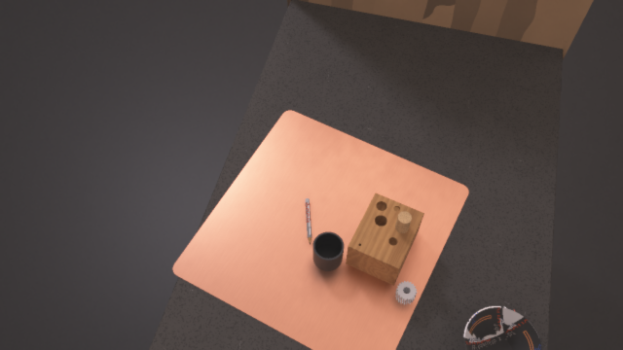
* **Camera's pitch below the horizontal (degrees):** 58
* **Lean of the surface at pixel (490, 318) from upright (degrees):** 34
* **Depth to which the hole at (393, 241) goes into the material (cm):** 1.4
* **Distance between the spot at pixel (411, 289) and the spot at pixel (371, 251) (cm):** 9.6
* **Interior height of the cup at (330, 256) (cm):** 4.6
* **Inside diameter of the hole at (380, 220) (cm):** 2.1
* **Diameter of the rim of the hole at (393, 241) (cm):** 1.5
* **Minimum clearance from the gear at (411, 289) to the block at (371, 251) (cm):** 0.8
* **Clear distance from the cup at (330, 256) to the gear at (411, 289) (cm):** 10.5
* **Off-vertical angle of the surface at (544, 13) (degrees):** 0
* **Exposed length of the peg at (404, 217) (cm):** 3.6
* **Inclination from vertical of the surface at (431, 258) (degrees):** 90
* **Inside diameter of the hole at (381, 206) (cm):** 1.9
